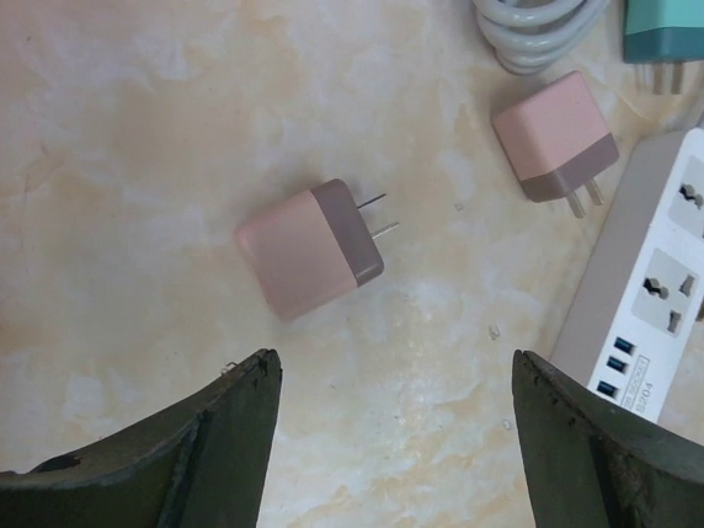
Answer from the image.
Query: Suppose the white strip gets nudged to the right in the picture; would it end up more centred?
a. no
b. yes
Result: a
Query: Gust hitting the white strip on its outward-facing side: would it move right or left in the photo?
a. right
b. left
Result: b
